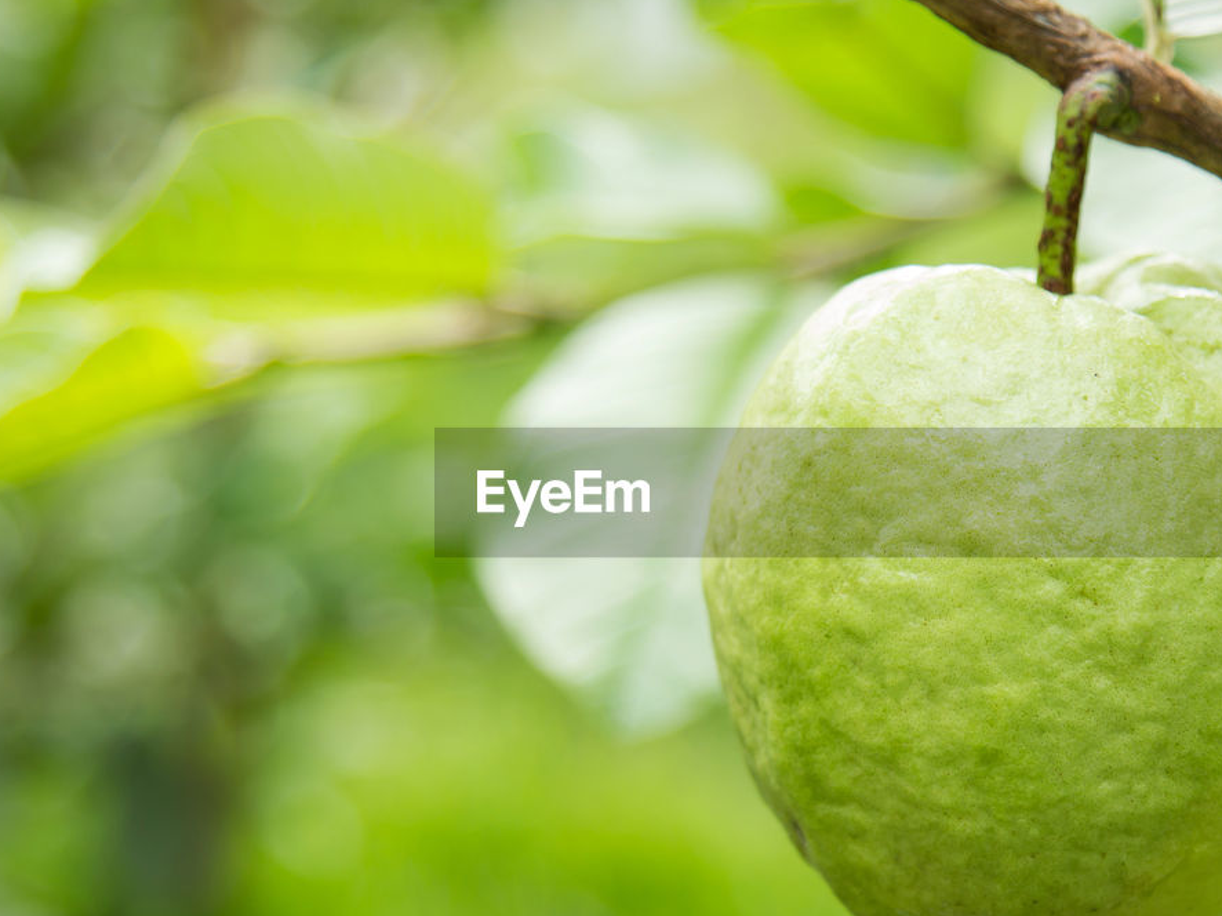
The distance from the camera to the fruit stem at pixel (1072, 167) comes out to 9.2 inches.
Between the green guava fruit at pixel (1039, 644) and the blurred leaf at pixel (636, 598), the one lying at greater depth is the blurred leaf.
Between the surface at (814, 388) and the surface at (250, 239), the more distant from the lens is the surface at (250, 239).
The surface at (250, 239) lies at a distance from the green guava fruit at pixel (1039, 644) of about 6.6 inches.
